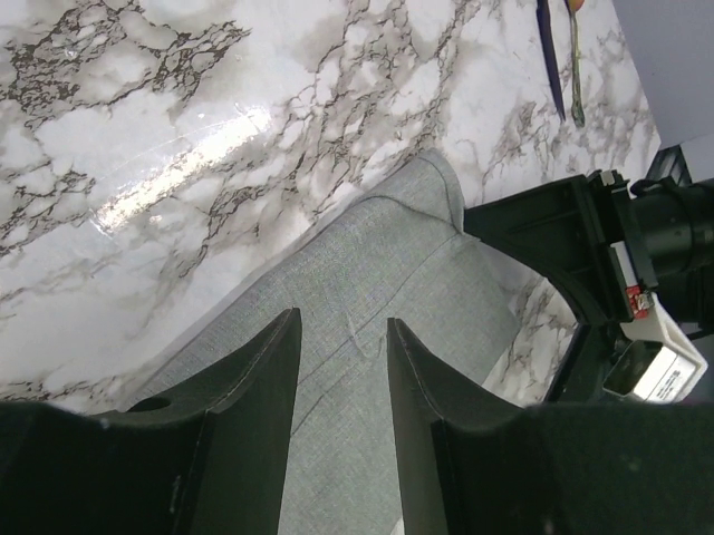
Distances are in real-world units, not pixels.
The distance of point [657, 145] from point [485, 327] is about 519 mm.
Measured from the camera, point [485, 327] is 340 mm away.
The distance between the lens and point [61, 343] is 181 mm.
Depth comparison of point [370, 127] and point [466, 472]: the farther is point [370, 127].
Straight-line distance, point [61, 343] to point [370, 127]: 218 mm.
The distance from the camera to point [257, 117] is 245 mm.
